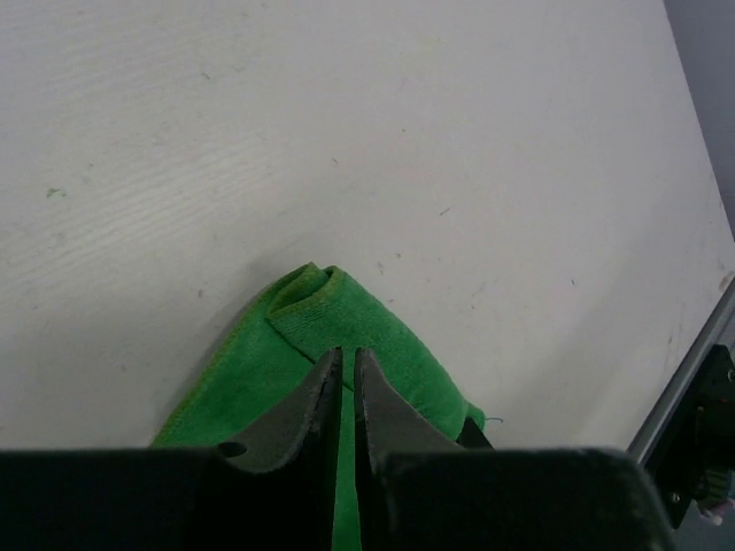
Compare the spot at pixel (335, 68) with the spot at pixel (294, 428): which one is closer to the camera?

The spot at pixel (294, 428) is closer to the camera.

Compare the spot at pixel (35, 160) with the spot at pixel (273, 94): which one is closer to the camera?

The spot at pixel (35, 160) is closer to the camera.

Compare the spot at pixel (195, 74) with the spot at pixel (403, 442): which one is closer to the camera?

The spot at pixel (403, 442) is closer to the camera.

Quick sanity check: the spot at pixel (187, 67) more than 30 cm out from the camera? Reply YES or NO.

NO

